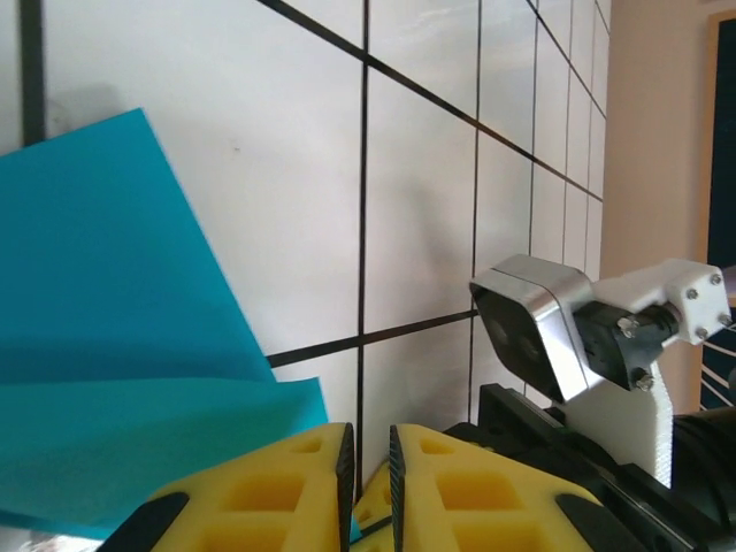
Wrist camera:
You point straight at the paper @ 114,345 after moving 54 mm to the left and 18 mm up.
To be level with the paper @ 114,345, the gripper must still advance 9 mm.
